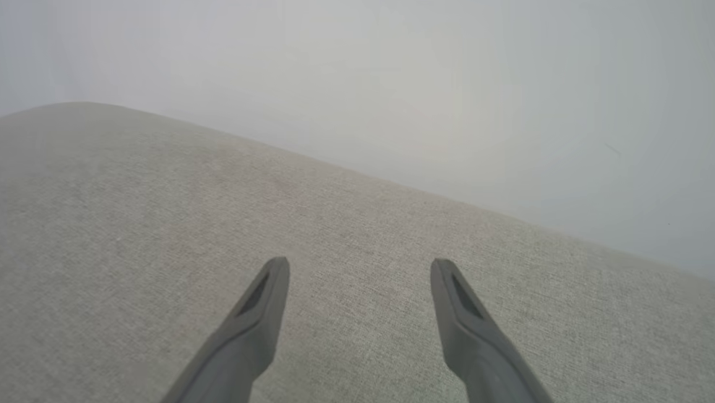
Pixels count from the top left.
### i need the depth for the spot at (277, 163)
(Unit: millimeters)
335 millimeters.

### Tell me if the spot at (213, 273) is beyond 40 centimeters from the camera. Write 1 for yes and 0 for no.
0

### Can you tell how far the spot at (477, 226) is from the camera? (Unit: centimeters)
26.9 centimeters.

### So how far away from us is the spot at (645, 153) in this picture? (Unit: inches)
14.1 inches.

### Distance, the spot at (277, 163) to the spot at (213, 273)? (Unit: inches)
5.9 inches.

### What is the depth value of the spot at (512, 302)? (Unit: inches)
8.0 inches.

